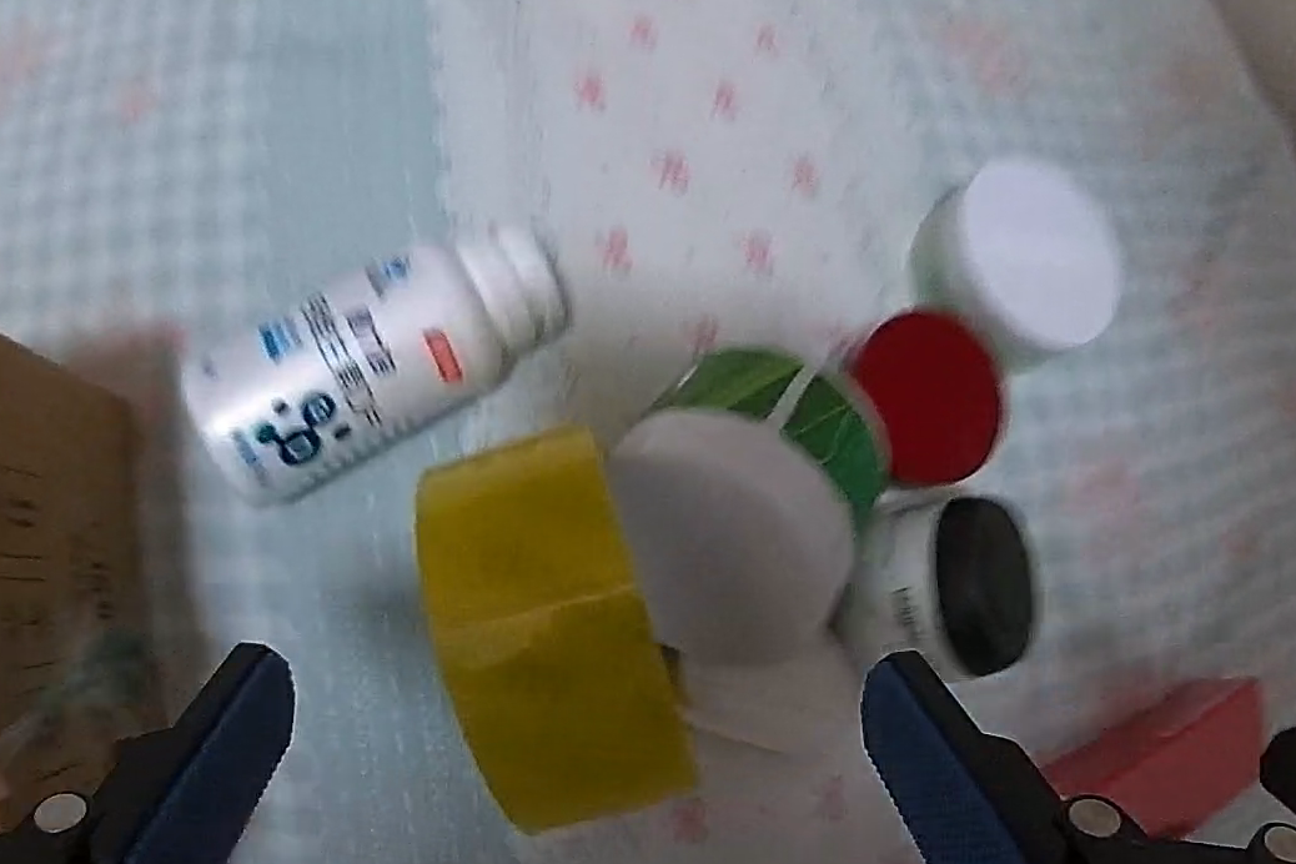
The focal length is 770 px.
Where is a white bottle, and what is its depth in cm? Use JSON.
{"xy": [363, 372], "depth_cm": 19.0}
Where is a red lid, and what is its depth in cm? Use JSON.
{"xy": [932, 397], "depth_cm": 20.2}
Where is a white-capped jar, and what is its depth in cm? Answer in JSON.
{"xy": [1025, 260], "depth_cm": 20.7}
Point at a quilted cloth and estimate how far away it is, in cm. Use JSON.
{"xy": [282, 60], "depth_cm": 24.0}
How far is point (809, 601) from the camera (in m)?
0.164
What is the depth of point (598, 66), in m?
0.249
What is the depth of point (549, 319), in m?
0.217
